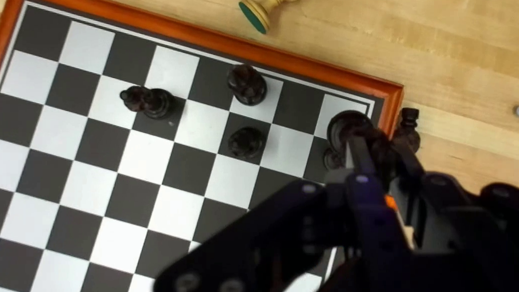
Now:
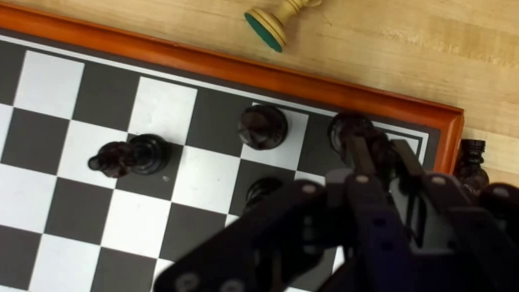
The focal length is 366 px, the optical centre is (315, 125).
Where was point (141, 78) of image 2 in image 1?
[157, 47]
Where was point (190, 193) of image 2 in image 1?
[189, 136]
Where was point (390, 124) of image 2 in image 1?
[345, 92]
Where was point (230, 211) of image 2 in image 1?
[219, 152]
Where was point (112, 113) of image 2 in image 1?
[133, 72]
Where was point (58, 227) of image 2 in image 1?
[85, 156]
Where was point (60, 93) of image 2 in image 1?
[95, 54]
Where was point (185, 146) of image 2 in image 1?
[187, 100]
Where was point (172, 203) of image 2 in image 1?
[175, 143]
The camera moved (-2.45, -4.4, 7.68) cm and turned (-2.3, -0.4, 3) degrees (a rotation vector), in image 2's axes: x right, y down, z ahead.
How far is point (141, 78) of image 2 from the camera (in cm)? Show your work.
In image 1: (157, 47)
Lens distortion: small
Corrected for the turn = (157, 47) rotated by (2.3, 0.4, -3) degrees = (154, 40)
Shift in y = 40 - 78 = -38 px
Pixels from centre = 40 - 125 = -85 px
Depth = (focal length · move down - pixels from centre · move ahead) / shift = (366 · (-4.4) - (-85) · 7.68) / (-38) = (-1610.4 - (-652.8)) / (-38) = -957.6 / (-38) = 25.2 cm
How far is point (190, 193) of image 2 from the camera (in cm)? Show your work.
In image 1: (189, 136)
Lens distortion: small
Corrected for the turn = (189, 136) rotated by (2.3, 0.4, -3) degrees = (192, 128)
Shift in y = 128 - 193 = -65 px
Pixels from centre = 128 - 125 = 3 px
Depth = (focal length · move down - pixels from centre · move ahead) / shift = (366 · (-4.4) - 3 · 7.68) / (-65) = (-1610.4 - 23.04) / (-65) = -1633.44 / (-65) = 25.1 cm
